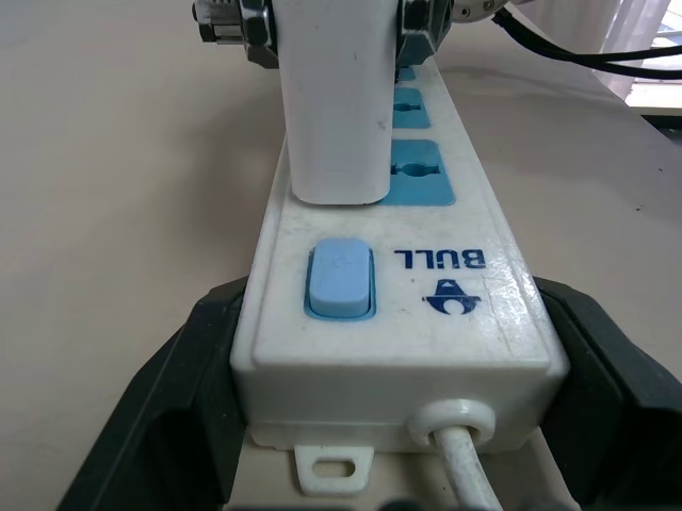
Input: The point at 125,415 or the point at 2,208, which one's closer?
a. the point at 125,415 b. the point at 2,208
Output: a
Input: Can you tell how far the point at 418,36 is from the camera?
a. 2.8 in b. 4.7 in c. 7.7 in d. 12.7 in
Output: a
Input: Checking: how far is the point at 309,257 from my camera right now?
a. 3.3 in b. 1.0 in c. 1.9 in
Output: a
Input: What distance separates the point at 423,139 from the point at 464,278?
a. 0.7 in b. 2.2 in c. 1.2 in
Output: b
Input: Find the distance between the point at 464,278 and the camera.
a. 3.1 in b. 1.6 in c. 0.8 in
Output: a
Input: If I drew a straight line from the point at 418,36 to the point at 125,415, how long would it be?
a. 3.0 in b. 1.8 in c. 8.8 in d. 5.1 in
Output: a
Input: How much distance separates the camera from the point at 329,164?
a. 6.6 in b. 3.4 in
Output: b
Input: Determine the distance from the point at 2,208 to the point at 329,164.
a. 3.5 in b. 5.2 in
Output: b
